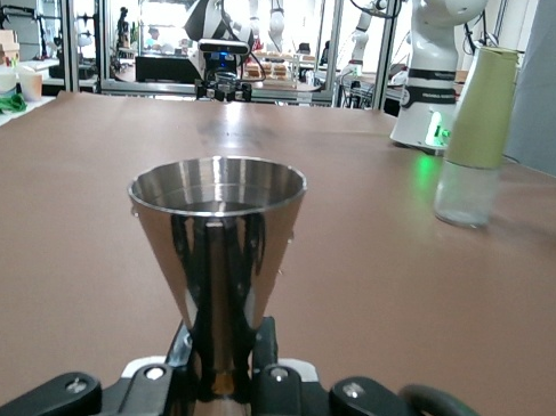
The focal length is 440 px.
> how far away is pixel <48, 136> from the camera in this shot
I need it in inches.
roughly 35.7 in
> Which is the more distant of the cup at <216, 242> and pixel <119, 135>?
pixel <119, 135>
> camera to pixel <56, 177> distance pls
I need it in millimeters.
roughly 661 mm
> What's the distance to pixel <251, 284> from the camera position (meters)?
roughly 0.112 m
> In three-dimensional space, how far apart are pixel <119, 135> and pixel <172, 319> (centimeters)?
roughly 72.3 cm
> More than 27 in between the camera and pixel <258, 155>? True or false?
true
